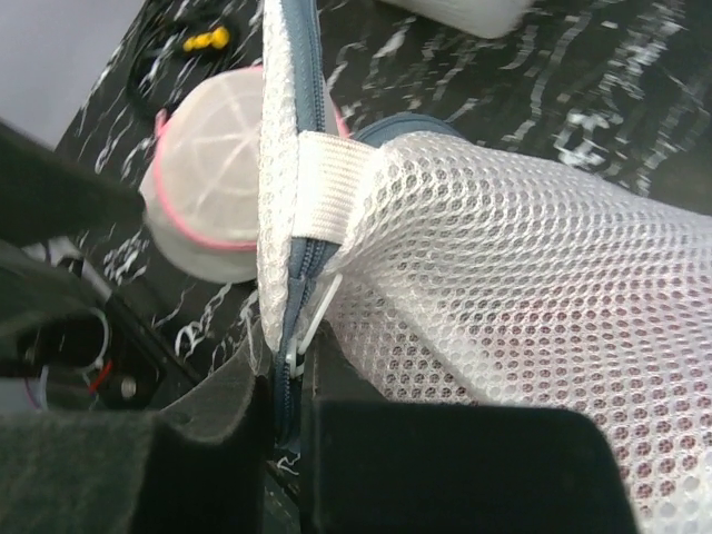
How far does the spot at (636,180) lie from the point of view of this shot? 13 inches
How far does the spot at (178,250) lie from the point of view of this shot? 16 inches
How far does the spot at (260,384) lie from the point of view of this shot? 4 inches
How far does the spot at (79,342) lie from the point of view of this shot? 18 inches
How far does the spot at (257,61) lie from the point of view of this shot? 20 inches
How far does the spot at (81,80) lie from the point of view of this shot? 24 inches
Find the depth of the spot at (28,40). 22 inches
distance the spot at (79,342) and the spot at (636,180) 19 inches
